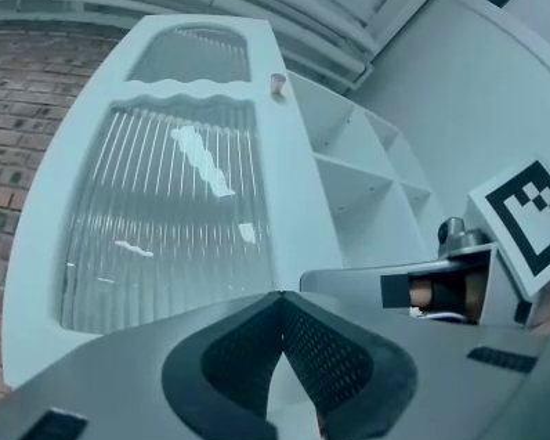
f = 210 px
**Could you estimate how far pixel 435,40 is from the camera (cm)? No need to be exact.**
77 cm.

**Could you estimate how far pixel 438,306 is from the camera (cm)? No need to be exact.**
10 cm.

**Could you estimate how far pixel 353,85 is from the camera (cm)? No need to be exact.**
118 cm.

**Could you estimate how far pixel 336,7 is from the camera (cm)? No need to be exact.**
96 cm.

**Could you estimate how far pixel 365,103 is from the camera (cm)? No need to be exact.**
128 cm.

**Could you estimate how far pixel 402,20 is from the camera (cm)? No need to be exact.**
86 cm.

